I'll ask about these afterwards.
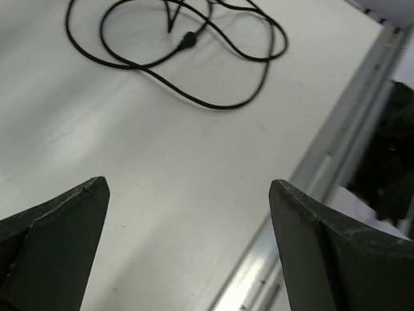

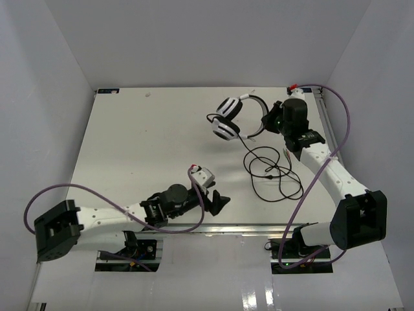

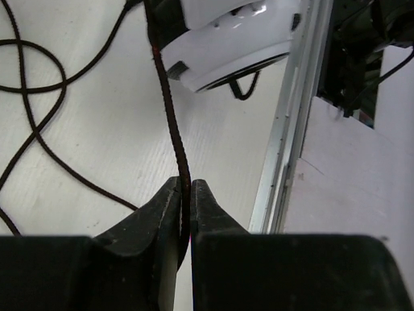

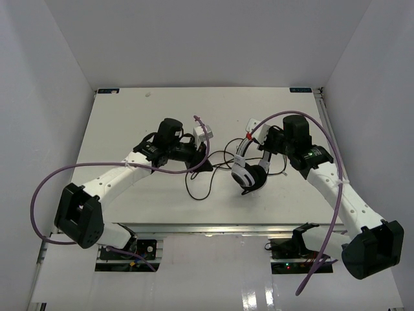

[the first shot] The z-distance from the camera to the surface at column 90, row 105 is 314 millimetres.
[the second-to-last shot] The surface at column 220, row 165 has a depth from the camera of 347 millimetres.
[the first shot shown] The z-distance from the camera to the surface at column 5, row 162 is 268 millimetres.
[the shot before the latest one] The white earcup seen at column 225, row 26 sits 167 millimetres from the camera.
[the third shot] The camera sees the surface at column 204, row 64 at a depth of 180 millimetres.
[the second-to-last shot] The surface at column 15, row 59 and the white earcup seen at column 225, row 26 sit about 215 millimetres from each other.
